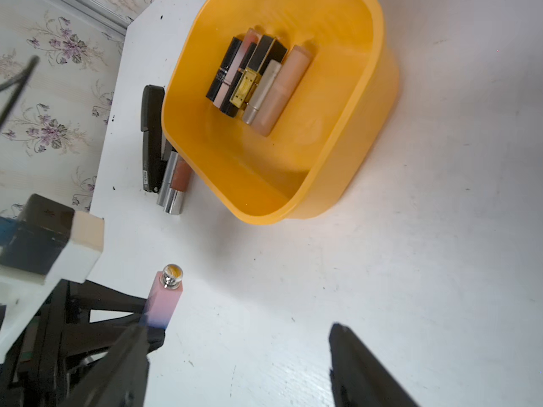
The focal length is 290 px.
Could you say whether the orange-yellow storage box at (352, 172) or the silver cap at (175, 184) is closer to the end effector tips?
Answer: The orange-yellow storage box.
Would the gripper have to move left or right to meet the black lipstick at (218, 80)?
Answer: Left.
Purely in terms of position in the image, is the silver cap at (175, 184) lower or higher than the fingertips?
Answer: Higher.
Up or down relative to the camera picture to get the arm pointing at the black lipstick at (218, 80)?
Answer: Up.
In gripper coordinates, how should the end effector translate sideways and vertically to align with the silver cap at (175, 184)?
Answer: Left by 80 mm; down by 93 mm.
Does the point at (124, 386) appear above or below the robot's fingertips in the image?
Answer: Below.
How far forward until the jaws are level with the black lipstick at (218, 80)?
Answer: 306 mm.
